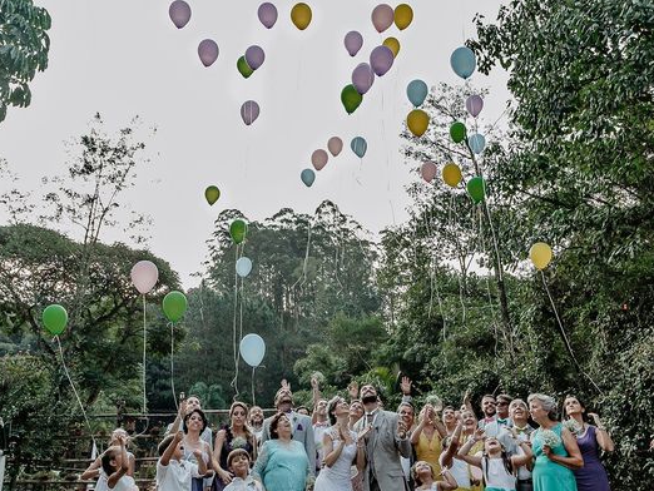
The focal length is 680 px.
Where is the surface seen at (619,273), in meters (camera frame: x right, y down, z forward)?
(4.11, 0.39, 9.64)

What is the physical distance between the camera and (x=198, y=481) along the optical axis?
5.26 metres

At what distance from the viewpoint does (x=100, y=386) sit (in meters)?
17.6

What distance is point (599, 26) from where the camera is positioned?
690cm

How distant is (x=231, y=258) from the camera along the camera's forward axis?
107 feet

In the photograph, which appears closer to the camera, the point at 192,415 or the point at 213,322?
the point at 192,415

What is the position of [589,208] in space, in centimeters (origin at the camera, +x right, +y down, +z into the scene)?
(319, -45, 830)

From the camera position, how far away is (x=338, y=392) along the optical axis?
20.1 meters

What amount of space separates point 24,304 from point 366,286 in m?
18.9

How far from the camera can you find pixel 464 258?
1538 cm

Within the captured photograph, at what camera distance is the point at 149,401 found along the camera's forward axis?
25.9m

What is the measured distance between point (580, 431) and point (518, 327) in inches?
280

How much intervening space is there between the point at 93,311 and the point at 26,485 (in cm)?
721

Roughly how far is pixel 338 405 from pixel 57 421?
28.5 feet

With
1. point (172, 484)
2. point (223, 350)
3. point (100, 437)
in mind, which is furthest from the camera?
point (223, 350)

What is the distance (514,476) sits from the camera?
5096mm

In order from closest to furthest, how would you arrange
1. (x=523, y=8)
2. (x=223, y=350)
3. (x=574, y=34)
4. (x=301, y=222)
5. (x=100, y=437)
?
(x=574, y=34), (x=523, y=8), (x=100, y=437), (x=223, y=350), (x=301, y=222)

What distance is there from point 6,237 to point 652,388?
14.1 m

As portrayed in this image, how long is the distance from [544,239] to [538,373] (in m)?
4.09

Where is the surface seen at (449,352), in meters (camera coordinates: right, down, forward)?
(2.71, 2.38, 15.20)

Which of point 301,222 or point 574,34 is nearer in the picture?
point 574,34

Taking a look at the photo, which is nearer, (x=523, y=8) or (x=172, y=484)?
(x=172, y=484)

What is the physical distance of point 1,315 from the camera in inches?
651
